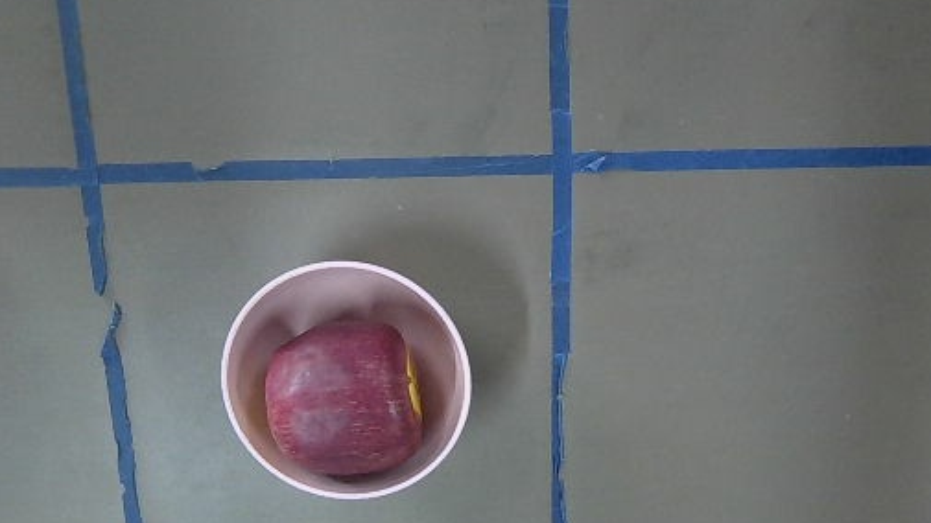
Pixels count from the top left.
vertically in the picture, does the bowl located at x=321, y=293 go down or up to reach the apple located at x=341, y=385?
Answer:
down
answer left or right: which way must the bowl located at x=321, y=293 move to be horizontally centred in the image?
Answer:
right
Can you tell me if the apple located at x=341, y=385 is narrow enough for a gripper that opens to 5 in?
Answer:
yes
